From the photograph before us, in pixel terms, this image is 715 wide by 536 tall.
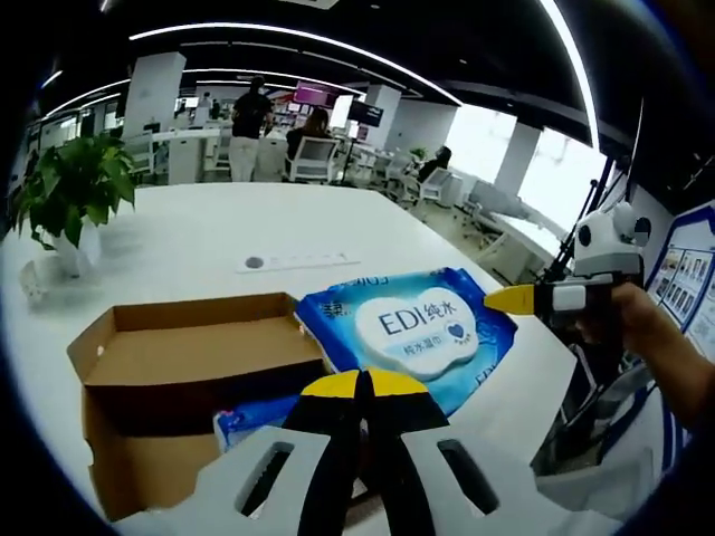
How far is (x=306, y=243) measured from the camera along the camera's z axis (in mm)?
573

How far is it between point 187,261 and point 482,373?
0.525 metres

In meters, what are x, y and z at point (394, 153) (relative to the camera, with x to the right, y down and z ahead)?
(0.497, -1.904, 3.687)

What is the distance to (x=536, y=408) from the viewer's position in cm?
30.3

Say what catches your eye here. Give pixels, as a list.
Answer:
- open box (169, 370)

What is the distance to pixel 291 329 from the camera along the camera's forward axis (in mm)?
294

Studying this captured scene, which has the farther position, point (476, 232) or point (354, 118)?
point (476, 232)

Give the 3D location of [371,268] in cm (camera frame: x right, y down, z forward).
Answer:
(1.4, 0.7, 56.0)

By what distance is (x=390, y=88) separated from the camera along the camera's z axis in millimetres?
5348

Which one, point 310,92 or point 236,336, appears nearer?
point 236,336

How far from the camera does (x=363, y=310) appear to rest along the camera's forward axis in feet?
0.507

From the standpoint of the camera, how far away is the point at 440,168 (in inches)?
118.79

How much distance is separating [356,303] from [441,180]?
3553mm

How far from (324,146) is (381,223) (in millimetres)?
1967

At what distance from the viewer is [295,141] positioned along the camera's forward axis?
222.2cm

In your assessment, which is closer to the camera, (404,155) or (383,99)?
(404,155)

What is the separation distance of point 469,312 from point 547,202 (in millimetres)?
4903

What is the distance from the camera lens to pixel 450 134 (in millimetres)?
4984
